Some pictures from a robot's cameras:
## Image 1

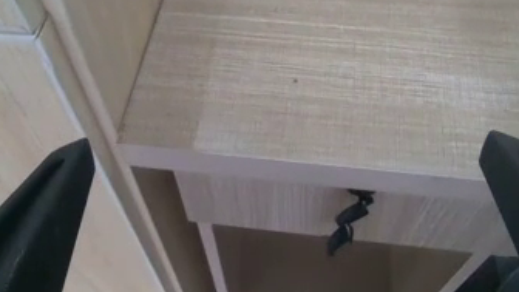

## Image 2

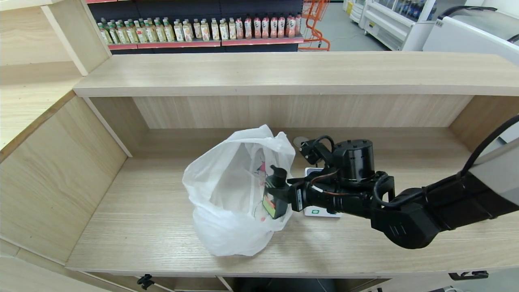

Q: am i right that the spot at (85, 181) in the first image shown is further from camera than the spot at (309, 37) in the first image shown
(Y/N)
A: N.
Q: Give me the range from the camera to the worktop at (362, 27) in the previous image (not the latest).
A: 390 millimeters.
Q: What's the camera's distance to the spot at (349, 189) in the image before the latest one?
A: 367 millimeters.
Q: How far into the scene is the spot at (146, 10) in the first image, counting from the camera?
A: 370 millimeters.
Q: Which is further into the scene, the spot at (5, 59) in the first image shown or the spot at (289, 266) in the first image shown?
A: The spot at (289, 266) in the first image shown.
